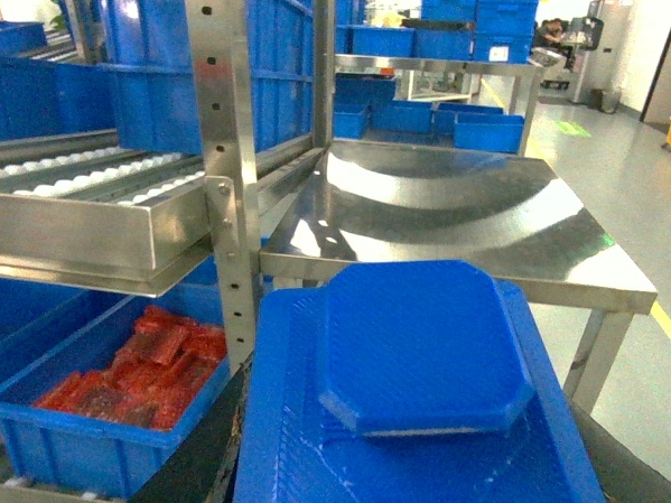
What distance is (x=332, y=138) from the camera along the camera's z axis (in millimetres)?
1201

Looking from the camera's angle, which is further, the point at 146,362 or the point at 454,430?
the point at 146,362

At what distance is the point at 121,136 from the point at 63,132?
16.3 cm

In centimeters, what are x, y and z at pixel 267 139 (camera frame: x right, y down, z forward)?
(-14.7, -24.3, 98.8)

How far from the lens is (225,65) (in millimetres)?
509

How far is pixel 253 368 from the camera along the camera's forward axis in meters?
0.071

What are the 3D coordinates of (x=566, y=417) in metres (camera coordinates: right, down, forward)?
(0.034, 0.025, 0.066)

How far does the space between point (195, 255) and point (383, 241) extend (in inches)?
11.31

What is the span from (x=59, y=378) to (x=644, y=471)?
1.042 metres

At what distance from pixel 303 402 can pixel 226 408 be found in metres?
0.012

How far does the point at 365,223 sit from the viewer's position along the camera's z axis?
30.60 inches

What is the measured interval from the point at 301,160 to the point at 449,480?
939 millimetres

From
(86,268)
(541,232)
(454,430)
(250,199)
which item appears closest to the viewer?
(454,430)

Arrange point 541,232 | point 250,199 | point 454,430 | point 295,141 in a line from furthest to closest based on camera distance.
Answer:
point 295,141, point 541,232, point 250,199, point 454,430

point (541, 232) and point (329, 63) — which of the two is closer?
point (541, 232)

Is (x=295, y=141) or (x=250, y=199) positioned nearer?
(x=250, y=199)

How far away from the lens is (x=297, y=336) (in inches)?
2.89

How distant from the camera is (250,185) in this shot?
596mm

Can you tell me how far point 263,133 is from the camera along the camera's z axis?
0.949 m

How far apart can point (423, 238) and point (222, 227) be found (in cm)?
32.0

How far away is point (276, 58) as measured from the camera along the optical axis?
972 mm

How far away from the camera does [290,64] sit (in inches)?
42.00

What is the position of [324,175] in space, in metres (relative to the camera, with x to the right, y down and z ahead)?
(-0.023, -0.164, 0.977)
